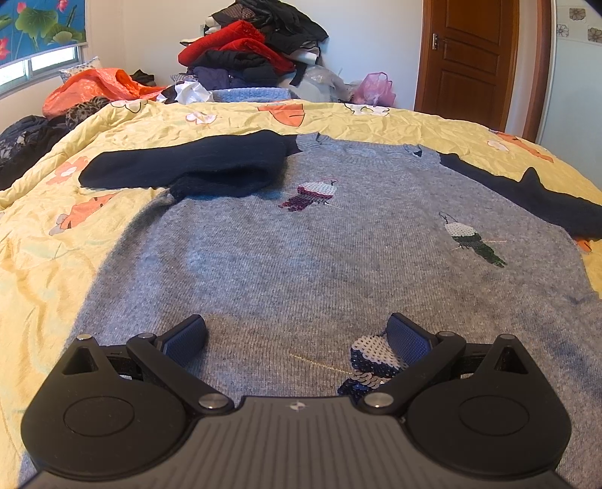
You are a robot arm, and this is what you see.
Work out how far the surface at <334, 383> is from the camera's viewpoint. 11.7 cm
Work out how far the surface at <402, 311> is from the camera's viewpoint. 14.9 cm
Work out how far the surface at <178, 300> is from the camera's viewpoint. 15.2 cm
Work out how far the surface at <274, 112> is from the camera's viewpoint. 45.3 cm
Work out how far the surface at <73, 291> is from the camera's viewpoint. 15.3 cm
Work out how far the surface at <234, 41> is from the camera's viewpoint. 121.1 cm
